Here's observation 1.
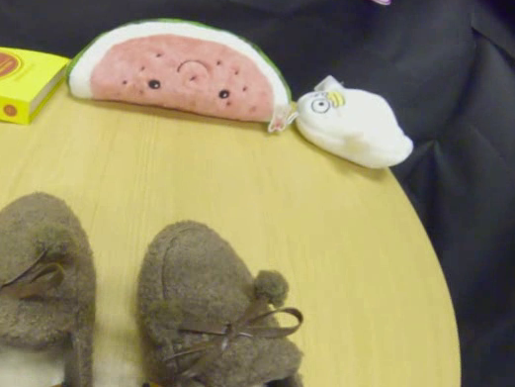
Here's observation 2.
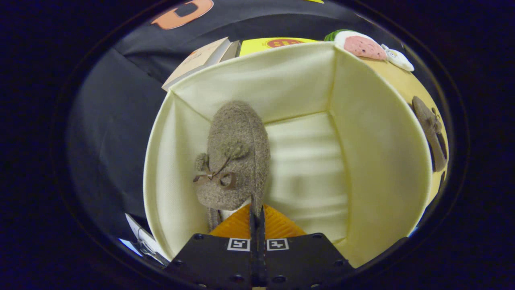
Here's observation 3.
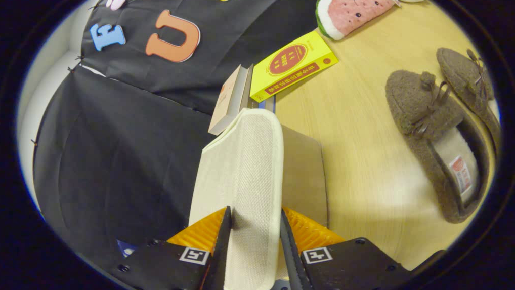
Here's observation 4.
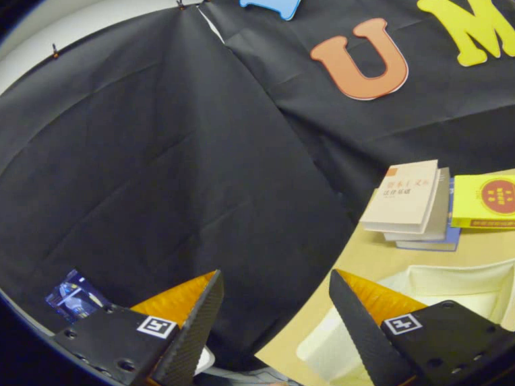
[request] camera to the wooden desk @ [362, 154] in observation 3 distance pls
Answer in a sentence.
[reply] The depth is 211 millimetres.
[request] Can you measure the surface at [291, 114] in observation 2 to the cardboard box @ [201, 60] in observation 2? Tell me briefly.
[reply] Roughly 276 millimetres in a straight line.
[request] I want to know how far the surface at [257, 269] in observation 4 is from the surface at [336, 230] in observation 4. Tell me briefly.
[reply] Estimated: 444 millimetres.
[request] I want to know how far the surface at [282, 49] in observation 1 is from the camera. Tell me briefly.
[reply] Looks like 677 millimetres.
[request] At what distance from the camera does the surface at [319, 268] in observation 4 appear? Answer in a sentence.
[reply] The camera is 1003 millimetres from the surface at [319, 268] in observation 4.
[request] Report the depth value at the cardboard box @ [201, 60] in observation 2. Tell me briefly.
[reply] Roughly 227 millimetres.
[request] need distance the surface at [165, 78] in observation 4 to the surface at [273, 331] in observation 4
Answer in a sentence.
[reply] That's roughly 1441 millimetres.
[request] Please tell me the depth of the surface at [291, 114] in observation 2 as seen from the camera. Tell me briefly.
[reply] Estimated at 208 millimetres.
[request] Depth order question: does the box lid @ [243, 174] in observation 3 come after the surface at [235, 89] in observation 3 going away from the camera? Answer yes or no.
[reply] no
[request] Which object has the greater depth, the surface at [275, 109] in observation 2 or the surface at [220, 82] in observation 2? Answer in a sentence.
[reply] That's the surface at [275, 109] in observation 2.
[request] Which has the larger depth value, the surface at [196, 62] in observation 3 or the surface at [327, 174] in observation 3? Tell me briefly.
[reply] the surface at [196, 62] in observation 3
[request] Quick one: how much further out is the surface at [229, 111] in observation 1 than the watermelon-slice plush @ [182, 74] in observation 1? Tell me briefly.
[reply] About 60 millimetres.
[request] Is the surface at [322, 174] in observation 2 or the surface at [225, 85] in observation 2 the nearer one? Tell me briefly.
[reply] The surface at [225, 85] in observation 2, I think.
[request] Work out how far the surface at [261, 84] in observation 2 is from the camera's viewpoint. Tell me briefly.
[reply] About 133 millimetres.
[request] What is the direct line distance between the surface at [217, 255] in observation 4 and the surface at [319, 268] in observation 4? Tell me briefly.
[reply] About 524 millimetres apart.
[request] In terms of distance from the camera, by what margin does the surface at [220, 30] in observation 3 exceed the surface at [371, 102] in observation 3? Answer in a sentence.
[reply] It's 320 millimetres deeper.
